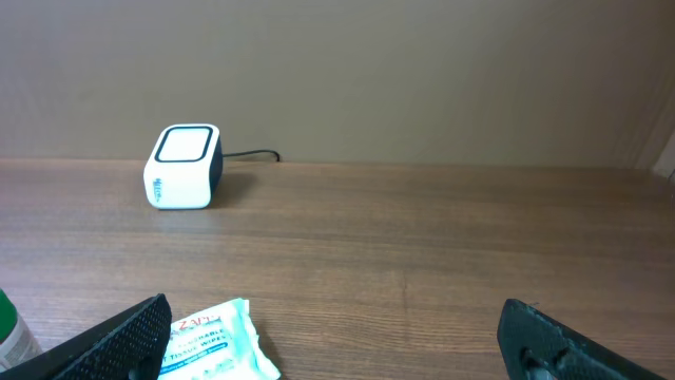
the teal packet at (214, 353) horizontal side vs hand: left
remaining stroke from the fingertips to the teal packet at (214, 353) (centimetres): 10.2
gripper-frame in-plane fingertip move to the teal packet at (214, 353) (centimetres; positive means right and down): (-8.7, 13.9)
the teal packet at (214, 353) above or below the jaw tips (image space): below
